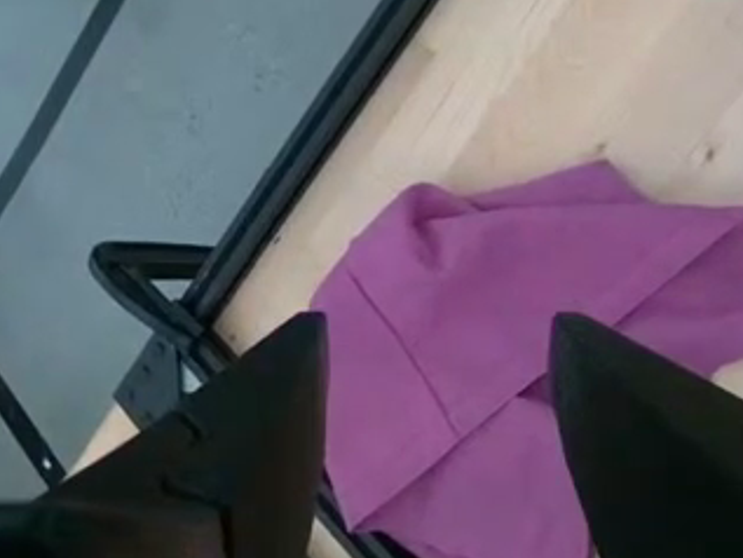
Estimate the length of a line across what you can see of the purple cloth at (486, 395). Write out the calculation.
Actual size ≈ 21.7 cm
Edges: (379, 531), (642, 198)
Size in the image = sqrt((642 - 379)^2 + (531 - 198)^2) = 424 px
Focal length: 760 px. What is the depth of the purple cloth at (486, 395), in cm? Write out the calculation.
Depth = focal length * actual size / size in the image = 760 * 21.7 / 424 = 38.9 cm
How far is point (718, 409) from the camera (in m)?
0.074
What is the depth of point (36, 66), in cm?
182.8
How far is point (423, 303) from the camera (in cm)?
38.1
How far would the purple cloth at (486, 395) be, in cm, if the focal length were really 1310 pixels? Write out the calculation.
Depth = focal length * actual size / size in the image = 1310 * 21.7 / 424 = 67.0 cm
